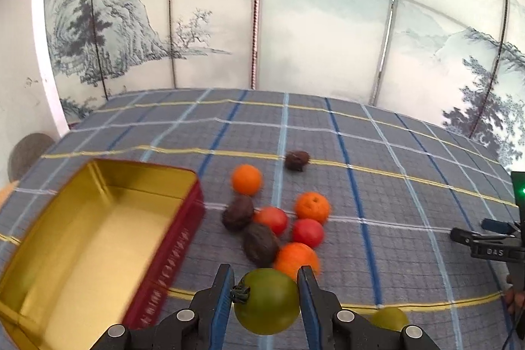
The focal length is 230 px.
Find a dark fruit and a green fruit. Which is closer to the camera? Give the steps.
Dark fruit: pixel (262, 245), depth ≈ 19.3 cm
Green fruit: pixel (270, 310), depth ≈ 10.3 cm
Depths: 10.3 < 19.3
Closer: green fruit
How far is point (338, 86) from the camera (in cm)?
80.2
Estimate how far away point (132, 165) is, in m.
0.240
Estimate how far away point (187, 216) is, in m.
0.208
